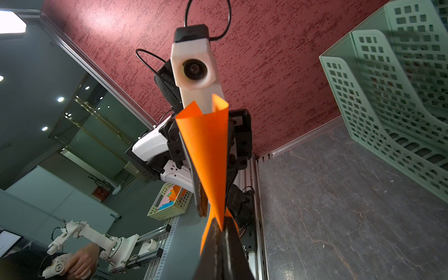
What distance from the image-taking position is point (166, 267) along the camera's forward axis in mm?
654

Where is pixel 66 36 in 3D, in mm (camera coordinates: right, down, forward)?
(-582, -353, 589)

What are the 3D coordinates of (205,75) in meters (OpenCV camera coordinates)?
(-0.013, -0.049, 0.135)

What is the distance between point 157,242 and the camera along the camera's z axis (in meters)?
0.822

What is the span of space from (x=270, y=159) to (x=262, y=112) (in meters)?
0.193

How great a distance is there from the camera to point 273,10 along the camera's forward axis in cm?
49.0

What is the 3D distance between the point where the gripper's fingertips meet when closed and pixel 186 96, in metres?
0.112

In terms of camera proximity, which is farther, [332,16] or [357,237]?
[332,16]

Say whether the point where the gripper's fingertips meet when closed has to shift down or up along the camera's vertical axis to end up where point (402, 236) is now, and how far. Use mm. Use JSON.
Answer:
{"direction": "down", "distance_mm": 127}

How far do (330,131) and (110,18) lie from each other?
0.868 metres

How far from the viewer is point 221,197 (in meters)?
0.071

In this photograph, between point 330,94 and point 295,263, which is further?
point 330,94

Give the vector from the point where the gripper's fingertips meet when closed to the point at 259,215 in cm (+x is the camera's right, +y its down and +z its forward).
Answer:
(13.1, 19.8, 43.8)

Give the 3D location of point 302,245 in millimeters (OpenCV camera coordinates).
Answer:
(206, 256, 397)

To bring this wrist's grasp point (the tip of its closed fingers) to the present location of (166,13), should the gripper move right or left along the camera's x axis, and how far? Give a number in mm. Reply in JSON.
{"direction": "left", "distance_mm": 182}

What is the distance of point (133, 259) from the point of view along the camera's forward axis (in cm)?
80.8

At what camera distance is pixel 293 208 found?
472 millimetres

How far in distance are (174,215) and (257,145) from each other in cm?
56.0

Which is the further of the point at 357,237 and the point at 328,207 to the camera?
the point at 328,207

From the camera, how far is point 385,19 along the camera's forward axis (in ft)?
1.201

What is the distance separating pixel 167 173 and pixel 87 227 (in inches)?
28.27

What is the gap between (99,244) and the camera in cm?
82.3

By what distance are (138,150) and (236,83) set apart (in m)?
0.415

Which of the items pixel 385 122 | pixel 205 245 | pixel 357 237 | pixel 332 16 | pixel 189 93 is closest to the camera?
pixel 205 245

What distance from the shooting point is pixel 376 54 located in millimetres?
343

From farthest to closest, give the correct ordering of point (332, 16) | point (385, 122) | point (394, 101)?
point (332, 16) > point (385, 122) > point (394, 101)

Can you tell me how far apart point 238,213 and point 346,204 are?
0.286 metres
